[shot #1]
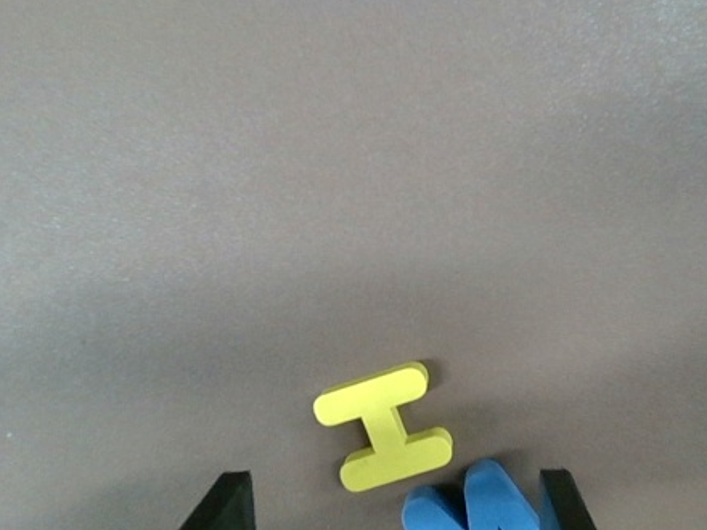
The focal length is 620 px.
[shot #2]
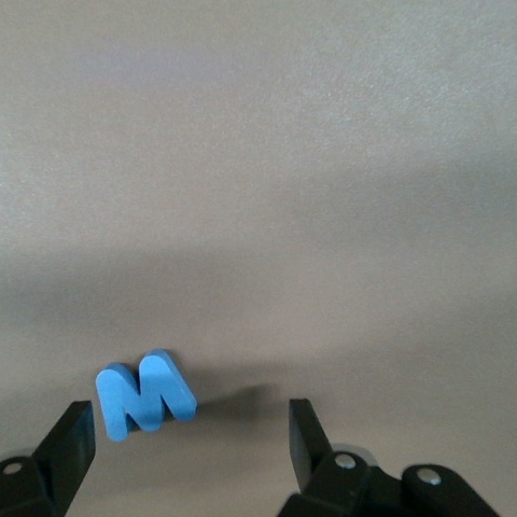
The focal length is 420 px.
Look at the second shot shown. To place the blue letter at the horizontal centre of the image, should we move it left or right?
right
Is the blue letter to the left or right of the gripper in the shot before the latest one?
right
